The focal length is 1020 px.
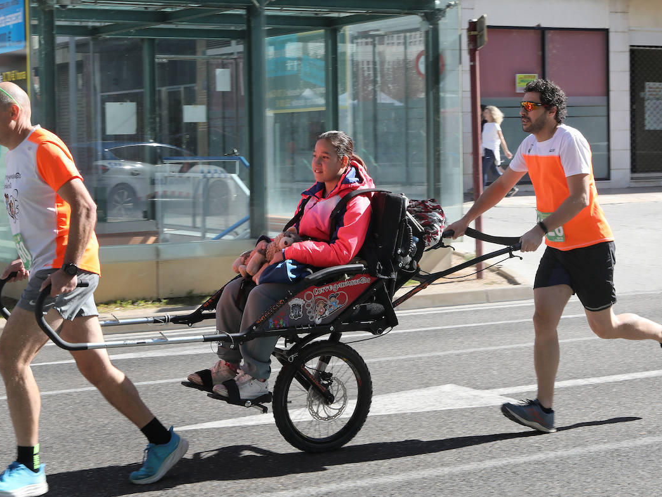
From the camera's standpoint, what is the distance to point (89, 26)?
11.7 metres

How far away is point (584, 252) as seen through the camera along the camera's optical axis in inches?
220

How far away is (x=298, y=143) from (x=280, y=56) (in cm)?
138

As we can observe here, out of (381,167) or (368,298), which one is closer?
(368,298)

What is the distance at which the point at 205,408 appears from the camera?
628cm

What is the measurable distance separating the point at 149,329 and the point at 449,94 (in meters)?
4.97

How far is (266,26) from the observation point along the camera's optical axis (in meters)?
12.1

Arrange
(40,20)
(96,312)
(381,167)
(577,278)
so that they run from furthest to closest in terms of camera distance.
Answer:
(381,167) > (40,20) > (577,278) > (96,312)

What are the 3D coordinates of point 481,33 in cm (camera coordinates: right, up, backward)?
(169, 240, -1147)

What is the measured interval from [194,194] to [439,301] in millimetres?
2992

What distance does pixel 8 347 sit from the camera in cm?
432

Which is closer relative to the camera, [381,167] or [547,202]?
[547,202]

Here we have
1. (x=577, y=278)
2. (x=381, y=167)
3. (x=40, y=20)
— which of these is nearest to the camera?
(x=577, y=278)

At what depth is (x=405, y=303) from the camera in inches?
421

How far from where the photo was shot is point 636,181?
23118 mm

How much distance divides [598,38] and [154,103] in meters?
12.9

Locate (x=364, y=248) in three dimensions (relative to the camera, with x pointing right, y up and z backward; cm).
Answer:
(17, 0, -522)

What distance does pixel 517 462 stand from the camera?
5.08 m

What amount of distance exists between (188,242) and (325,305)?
6192mm

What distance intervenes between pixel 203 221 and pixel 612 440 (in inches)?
264

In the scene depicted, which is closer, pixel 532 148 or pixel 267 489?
pixel 267 489

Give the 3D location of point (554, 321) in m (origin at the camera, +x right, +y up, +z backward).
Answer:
(1.20, -0.39, -5.55)

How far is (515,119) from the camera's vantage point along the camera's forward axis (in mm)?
21115
